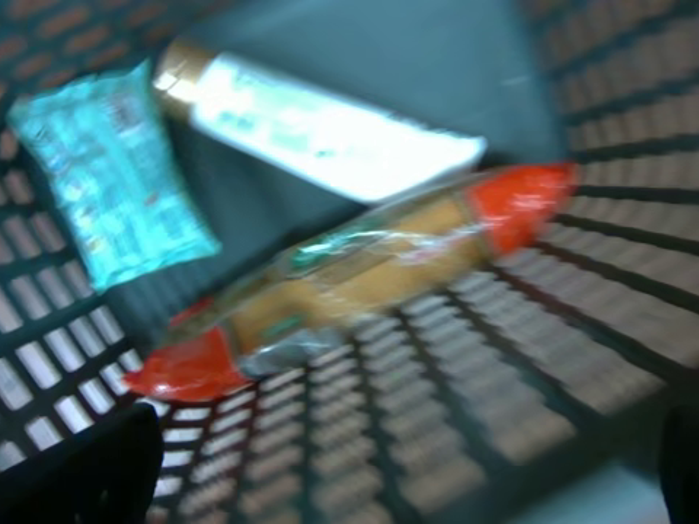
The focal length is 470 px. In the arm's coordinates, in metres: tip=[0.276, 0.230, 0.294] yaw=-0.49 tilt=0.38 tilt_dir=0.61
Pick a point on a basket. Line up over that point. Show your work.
Basket: at (680, 297)
Going straight down, the gripper lands at: (340, 274)
Gap right in the image ≈ 0.132 m
Gap up in the image ≈ 0.009 m (measured in the arm's xy plane; from this camera angle, the point appears below the landing spot)
Image right, in the arm's axes = (cos(yaw), sin(yaw)) = (cos(-0.49), sin(-0.49)) = (0.882, -0.471)
Image up, in the arm's axes = (-sin(yaw), cos(yaw)) = (0.471, 0.882)
Move = gap right · image right + gap up · image up = 0.132 · (0.882, -0.471) + 0.009 · (0.471, 0.882) = (0.121, -0.054) m
Target = tip + move = (0.276, 0.230) + (0.121, -0.054) = (0.397, 0.176) m
Distance to move = √(0.121² + (-0.054)²) = 0.133 m
Lined up already (within 0.02 m)? 0.133 ≥ 0.02, so no
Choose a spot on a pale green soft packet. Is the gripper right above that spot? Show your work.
Pale green soft packet: at (88, 125)
Going straight down, the gripper lands at: (340, 274)
Gap right in the image ≈ -0.156 m
Gap up in the image ≈ 0.093 m
Image right, in the arm's axes = (cos(yaw), sin(yaw)) = (cos(-0.49), sin(-0.49)) = (0.882, -0.471)
Image up, in the arm's axes = (-sin(yaw), cos(yaw)) = (0.471, 0.882)
Move = gap right · image right + gap up · image up = -0.156 · (0.882, -0.471) + 0.093 · (0.471, 0.882) = (-0.094, 0.156) m
Target = tip + move = (0.276, 0.230) + (-0.094, 0.156) = (0.182, 0.386) m
Distance to move = √((-0.094)² + 0.156²) = 0.182 m
Lined up (within 0.02 m)? 0.182 ≥ 0.02, so no
